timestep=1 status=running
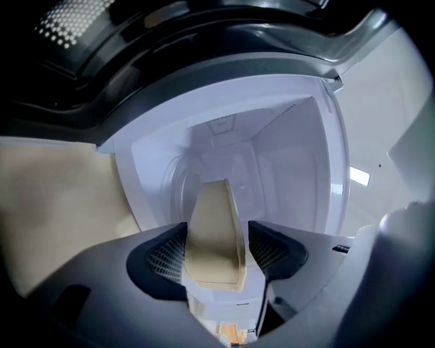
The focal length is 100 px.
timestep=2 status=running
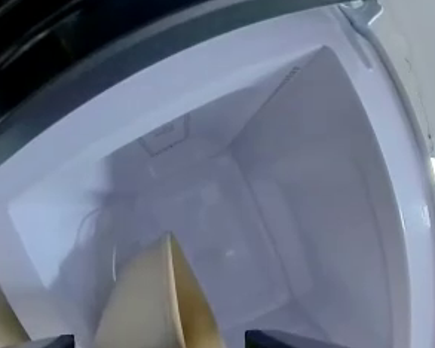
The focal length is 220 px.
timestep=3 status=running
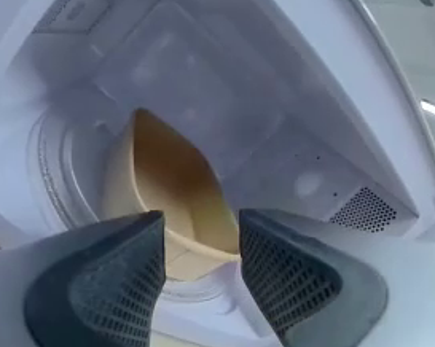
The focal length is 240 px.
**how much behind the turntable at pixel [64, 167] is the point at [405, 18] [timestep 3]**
202.1 cm more distance.

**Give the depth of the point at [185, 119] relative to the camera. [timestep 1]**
Around 7.2 cm.

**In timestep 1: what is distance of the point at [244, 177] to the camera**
Somewhere near 32.9 cm.

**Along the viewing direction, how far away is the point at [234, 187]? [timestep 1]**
33.5 cm, roughly.

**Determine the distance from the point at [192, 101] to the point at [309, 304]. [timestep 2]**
Approximately 32.4 cm.

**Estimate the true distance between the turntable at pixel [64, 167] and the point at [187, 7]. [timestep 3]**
Estimated: 24.6 cm.

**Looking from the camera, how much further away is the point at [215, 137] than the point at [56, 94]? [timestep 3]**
The point at [215, 137] is 17.1 cm farther back.

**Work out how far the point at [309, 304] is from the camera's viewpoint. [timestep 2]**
Looks like 29.1 cm.

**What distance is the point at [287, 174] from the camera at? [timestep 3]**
It's about 31.4 cm away.

